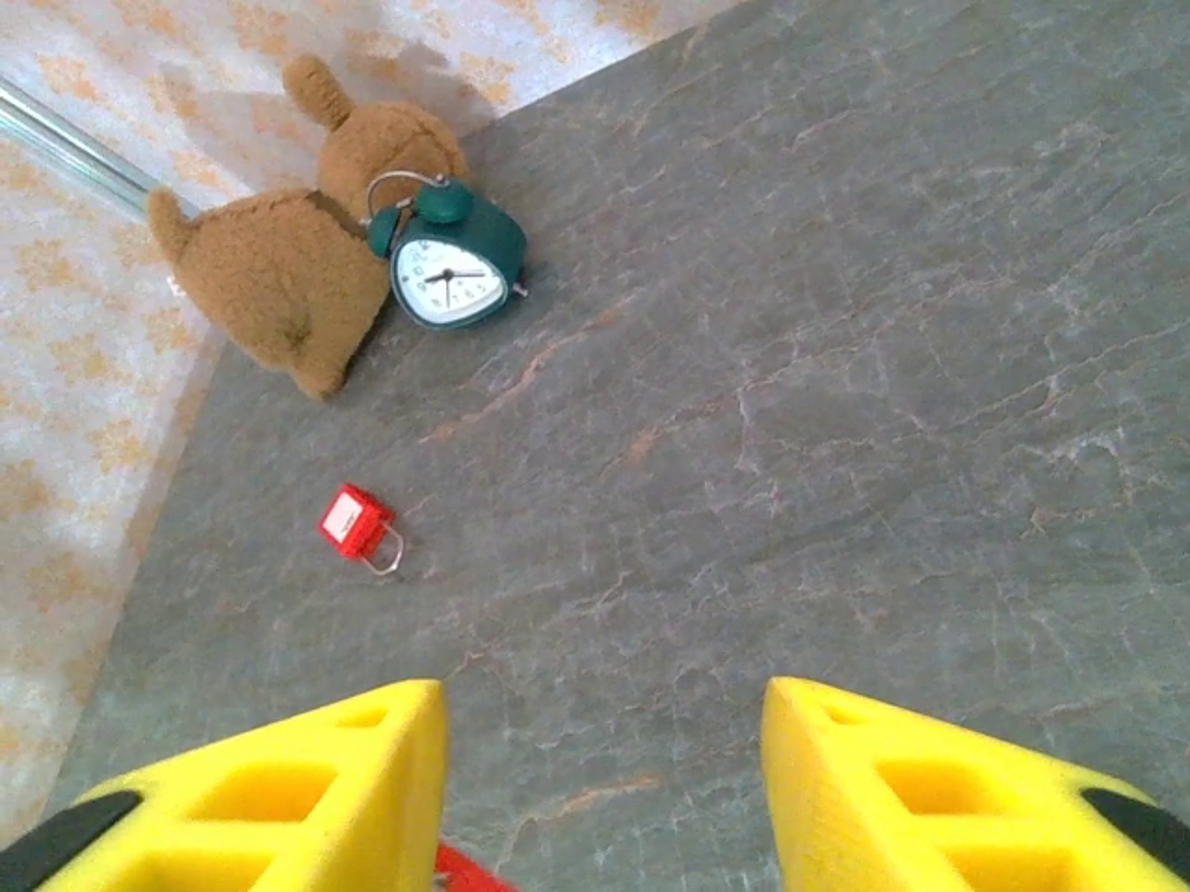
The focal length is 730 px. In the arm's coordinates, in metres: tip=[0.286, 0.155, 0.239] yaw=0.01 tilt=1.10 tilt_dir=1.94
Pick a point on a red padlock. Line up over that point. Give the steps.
Red padlock: pixel (357, 521)
Where the gripper would land: (962, 808)
Offset right in the image ≈ -0.327 m
Offset up in the image ≈ 0.179 m
Image right, in the arm's axes = (cos(yaw), sin(yaw)) = (cos(0.01), sin(0.01)) = (1.000, 0.010)
Image up, in the arm's axes = (-sin(yaw), cos(yaw)) = (-0.010, 1.000)
Move = offset right × image right + offset up × image up = -0.327 × (1.000, 0.010) + 0.179 × (-0.010, 1.000) = (-0.329, 0.176) m
Target = tip + move = (0.286, 0.155) + (-0.329, 0.176) = (-0.043, 0.331) m
Length of the move = √((-0.329)² + 0.176²) = 0.373 m
Already lined up (within 0.02 m)? 0.373 ≥ 0.02, so no
